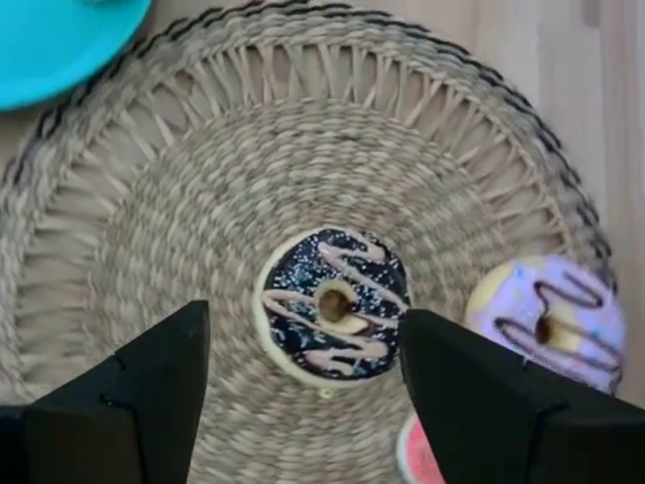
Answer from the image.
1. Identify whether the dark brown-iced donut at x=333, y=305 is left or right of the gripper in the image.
right
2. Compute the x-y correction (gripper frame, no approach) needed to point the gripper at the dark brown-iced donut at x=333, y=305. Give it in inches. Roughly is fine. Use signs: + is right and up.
1, -2
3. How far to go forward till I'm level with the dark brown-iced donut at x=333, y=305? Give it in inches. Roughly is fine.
4
